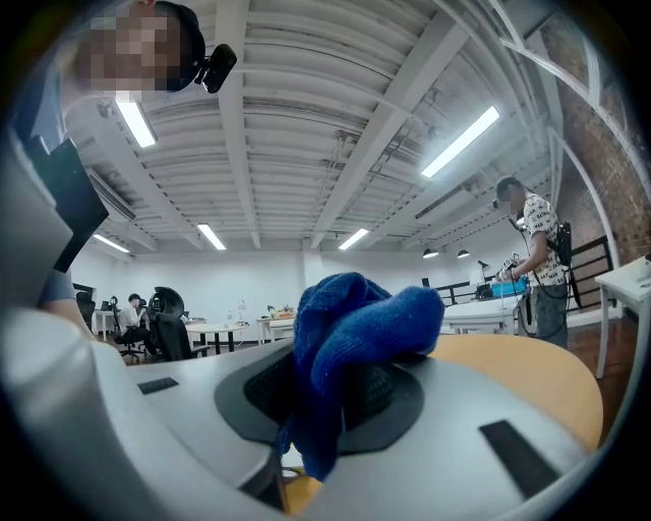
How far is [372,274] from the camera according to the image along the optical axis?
4428 millimetres

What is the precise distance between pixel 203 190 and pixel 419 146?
348.6 cm

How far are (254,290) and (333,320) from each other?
12.967 feet

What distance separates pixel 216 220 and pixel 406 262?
5.55 metres

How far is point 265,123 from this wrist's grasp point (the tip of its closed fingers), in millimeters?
2107

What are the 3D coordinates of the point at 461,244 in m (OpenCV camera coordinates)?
(4.412, -0.468, 3.998)

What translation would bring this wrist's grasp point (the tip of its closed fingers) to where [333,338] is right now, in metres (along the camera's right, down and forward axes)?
(0.011, -0.013, -0.034)

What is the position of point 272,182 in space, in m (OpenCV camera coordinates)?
(-0.858, -1.240, 2.262)

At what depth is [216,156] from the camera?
1.57 m

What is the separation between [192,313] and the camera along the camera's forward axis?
2.92 metres

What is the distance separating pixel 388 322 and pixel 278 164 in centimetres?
242.0

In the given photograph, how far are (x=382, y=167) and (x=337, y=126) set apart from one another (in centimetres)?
101.9

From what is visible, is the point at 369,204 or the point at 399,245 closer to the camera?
the point at 369,204

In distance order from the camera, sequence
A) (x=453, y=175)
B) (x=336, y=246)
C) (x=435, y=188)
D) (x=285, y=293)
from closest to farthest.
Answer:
(x=453, y=175), (x=435, y=188), (x=285, y=293), (x=336, y=246)

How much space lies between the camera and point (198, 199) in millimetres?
2259

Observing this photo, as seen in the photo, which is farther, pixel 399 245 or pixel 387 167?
pixel 399 245

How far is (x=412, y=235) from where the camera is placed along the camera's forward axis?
14.639 feet

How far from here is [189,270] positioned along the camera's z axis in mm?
3129

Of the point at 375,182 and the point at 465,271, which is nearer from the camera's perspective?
the point at 375,182

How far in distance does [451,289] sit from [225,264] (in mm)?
4952

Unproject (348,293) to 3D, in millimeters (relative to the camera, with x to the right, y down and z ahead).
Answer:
(13, 20, 86)

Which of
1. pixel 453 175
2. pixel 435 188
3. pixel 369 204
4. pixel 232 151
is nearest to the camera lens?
pixel 232 151

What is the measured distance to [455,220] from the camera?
308.8 centimetres

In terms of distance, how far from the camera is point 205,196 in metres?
2.24

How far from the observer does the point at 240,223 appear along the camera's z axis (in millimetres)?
3239

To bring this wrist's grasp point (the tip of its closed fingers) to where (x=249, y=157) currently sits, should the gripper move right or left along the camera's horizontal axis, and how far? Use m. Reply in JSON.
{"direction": "left", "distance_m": 1.013}

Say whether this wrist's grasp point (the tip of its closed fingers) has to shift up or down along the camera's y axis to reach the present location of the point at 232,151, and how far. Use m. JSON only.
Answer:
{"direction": "up", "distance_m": 1.272}
